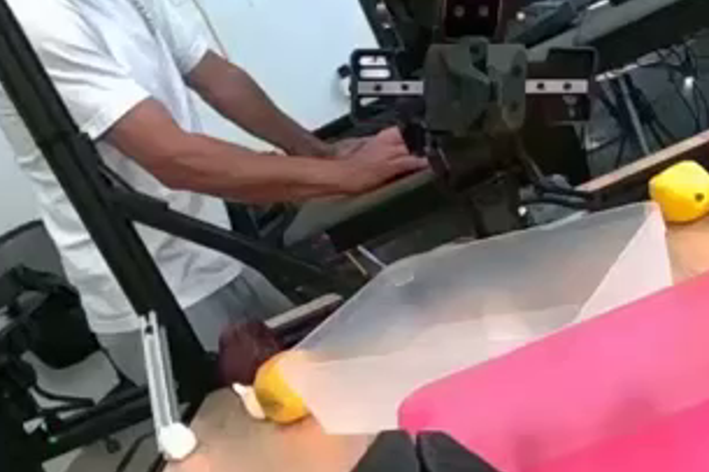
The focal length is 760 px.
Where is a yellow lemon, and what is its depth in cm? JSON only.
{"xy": [682, 189], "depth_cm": 62.2}
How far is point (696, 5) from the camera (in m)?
0.97
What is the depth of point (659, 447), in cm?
39.7
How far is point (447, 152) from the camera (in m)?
0.68
